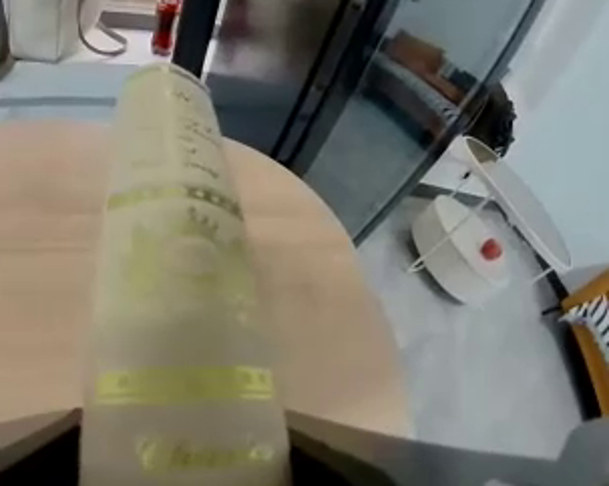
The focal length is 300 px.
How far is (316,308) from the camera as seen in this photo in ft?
0.936

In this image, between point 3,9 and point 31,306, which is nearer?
point 31,306

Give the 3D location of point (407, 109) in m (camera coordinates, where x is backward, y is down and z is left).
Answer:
(-0.529, -0.219, -0.182)

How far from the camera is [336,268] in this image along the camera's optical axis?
1.083 ft

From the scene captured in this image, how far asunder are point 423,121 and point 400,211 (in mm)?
1063

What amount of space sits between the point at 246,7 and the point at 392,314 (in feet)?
3.507

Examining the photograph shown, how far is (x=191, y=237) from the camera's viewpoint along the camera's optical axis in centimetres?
9.1

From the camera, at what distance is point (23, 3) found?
33.0cm

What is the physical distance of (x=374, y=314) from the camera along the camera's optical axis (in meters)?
0.317

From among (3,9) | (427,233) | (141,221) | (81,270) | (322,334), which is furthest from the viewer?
(427,233)

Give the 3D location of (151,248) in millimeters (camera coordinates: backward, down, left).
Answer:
(-83, 1, 45)

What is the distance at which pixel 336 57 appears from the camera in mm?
403

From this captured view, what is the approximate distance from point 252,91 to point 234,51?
0.143m

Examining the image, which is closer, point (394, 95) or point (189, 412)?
point (189, 412)

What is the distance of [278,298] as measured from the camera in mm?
271

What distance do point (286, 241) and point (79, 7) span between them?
662 millimetres

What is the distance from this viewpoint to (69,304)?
0.564 feet

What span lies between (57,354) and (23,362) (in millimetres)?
26

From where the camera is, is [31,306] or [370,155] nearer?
[31,306]

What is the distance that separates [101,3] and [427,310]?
1.481 metres

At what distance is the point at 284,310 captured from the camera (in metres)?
0.266

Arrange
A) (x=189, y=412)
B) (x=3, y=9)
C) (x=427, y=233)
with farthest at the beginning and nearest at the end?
1. (x=427, y=233)
2. (x=3, y=9)
3. (x=189, y=412)

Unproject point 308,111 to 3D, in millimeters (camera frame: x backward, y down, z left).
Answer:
(-464, -198, -15)
